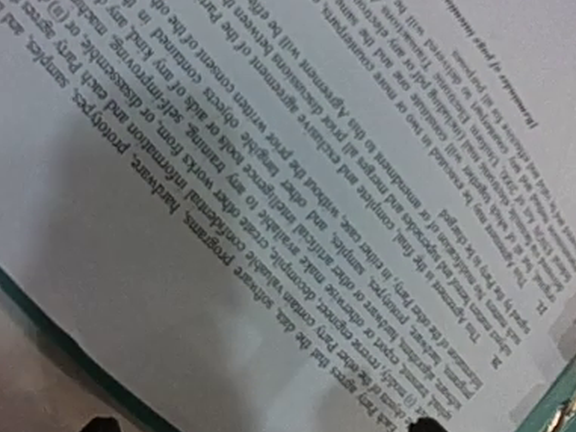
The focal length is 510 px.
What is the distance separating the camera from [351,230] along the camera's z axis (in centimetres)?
12.4

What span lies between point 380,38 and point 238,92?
0.038 metres

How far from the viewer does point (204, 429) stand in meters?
0.123

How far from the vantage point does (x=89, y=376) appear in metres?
0.114

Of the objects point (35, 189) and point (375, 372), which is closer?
point (35, 189)

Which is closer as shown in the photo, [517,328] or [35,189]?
[35,189]

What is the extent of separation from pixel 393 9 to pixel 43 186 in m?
0.093

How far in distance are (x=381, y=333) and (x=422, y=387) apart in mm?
23

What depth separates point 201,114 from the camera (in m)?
0.110

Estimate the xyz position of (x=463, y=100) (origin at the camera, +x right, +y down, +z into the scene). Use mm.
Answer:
(46, -30, 127)

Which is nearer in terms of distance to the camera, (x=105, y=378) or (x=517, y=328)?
(x=105, y=378)

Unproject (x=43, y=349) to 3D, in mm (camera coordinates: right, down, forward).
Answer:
(-58, 33, 110)

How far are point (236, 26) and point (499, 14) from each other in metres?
0.074

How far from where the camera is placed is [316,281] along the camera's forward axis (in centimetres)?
12.4

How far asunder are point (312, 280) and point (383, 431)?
5.1 cm

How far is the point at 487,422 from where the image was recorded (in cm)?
14.5

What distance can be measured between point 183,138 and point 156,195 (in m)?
0.014

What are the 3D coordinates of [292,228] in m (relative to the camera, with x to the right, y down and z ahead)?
(0.001, 0.003, 0.120)

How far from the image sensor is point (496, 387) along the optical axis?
0.472 feet

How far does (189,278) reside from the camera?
115 mm

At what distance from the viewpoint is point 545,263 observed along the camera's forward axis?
0.467 feet
